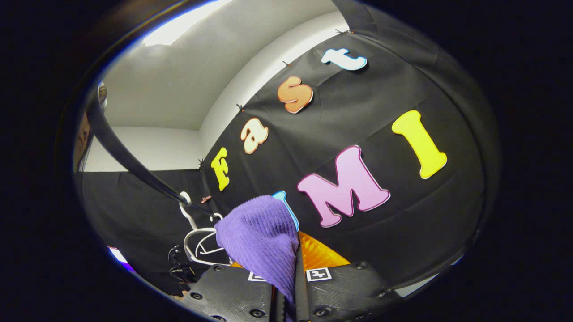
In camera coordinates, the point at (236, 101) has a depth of 155.9cm.
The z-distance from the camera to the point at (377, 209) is 46.2cm.
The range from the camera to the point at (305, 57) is 68.2cm.
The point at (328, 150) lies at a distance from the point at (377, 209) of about 35.3cm.
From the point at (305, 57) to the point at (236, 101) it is 116.6cm.
